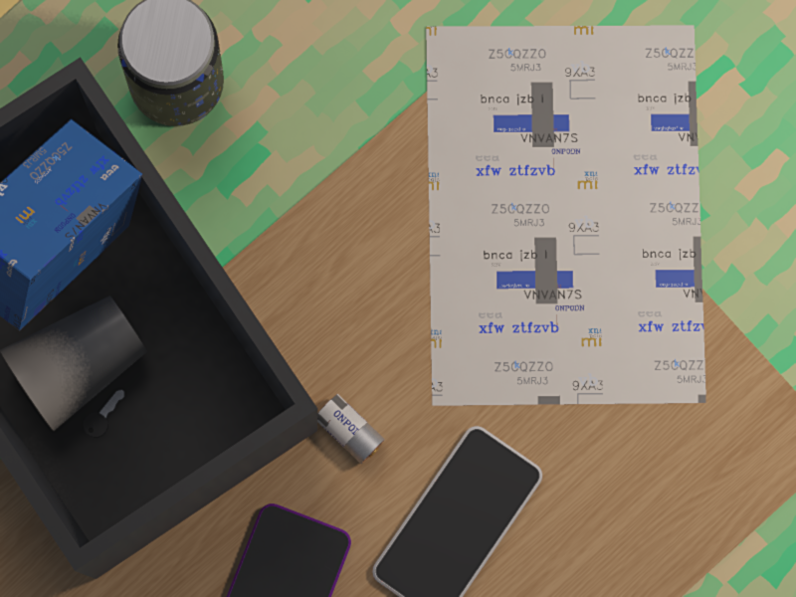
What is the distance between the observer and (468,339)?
1.891m

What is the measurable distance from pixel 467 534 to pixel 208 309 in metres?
0.261

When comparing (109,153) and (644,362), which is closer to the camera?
(109,153)

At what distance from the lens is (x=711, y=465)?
6.182ft

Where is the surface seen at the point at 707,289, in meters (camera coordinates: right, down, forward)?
(0.239, -0.007, 1.906)

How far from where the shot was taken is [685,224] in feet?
6.268

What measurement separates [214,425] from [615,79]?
412mm

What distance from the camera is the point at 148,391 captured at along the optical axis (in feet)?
6.149

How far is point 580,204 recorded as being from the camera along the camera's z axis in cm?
191.0

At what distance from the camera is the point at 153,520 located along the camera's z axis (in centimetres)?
171.1

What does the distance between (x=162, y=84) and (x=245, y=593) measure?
15.20 inches

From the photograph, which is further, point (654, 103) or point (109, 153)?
point (654, 103)

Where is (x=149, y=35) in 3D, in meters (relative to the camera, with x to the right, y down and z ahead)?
(-0.179, -0.190, 1.784)

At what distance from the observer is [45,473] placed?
1863 millimetres

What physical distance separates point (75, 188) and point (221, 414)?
9.82 inches

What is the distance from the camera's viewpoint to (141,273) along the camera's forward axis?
74.31 inches

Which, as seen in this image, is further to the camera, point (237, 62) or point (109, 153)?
point (237, 62)

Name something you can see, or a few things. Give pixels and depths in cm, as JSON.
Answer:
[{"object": "phone", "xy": [459, 518], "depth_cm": 186.3}, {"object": "cup", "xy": [74, 359], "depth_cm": 180.9}]
